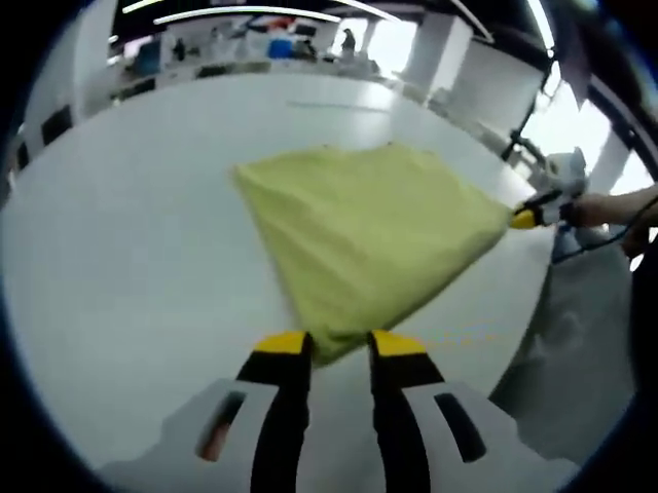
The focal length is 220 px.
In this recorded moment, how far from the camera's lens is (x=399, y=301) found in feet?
0.477

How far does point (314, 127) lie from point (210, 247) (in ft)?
0.936

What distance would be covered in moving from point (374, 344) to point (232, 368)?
8.4 cm

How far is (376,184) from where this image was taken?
0.815ft

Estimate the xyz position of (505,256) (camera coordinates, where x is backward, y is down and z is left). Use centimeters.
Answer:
(-23.3, 2.0, -22.8)

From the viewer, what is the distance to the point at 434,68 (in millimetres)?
2862

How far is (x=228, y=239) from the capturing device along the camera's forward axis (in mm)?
161

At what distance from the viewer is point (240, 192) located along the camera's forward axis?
19.9 centimetres

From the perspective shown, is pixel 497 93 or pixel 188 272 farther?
pixel 497 93

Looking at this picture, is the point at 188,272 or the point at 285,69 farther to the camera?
the point at 285,69

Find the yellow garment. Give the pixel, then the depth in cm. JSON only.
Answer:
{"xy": [376, 231], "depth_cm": 19.0}

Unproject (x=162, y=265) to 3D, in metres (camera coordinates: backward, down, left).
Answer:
(-0.130, 0.019, 0.136)

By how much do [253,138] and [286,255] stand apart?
220 millimetres

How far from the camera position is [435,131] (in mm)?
550

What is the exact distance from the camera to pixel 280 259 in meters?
0.158

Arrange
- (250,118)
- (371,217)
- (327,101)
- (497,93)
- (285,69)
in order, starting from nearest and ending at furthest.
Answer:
(371,217) → (250,118) → (327,101) → (285,69) → (497,93)

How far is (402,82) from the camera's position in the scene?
8.021ft

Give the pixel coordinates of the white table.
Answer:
(123, 258)

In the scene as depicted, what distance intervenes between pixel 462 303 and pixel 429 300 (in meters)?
0.038
